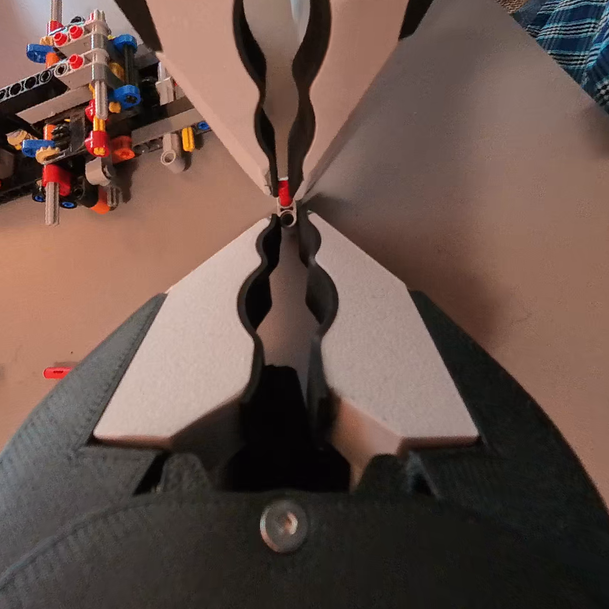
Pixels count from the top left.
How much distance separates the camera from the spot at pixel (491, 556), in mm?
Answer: approximately 52 millimeters
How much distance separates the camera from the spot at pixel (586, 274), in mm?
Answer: approximately 128 millimeters
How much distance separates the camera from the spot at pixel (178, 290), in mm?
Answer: approximately 95 millimeters
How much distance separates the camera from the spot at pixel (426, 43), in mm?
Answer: approximately 146 millimeters
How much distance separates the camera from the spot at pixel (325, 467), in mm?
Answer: approximately 138 millimeters
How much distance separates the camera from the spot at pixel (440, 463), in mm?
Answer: approximately 64 millimeters
